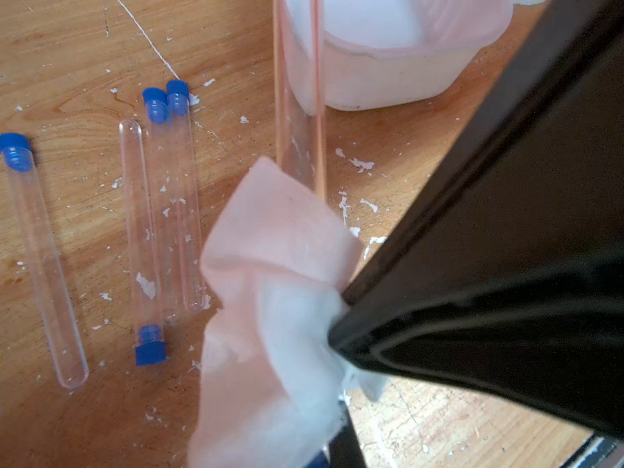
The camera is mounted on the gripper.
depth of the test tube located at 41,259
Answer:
0.186 m
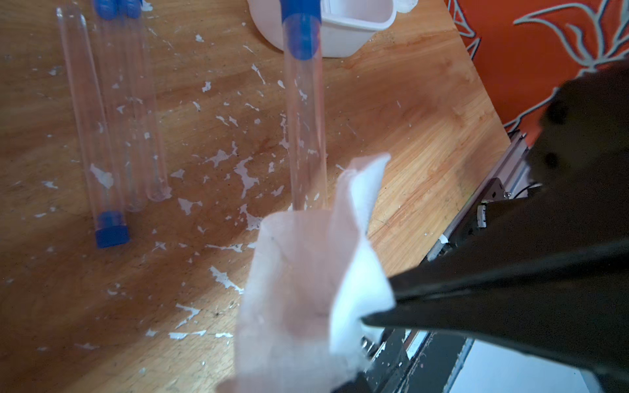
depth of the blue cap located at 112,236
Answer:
0.140 m
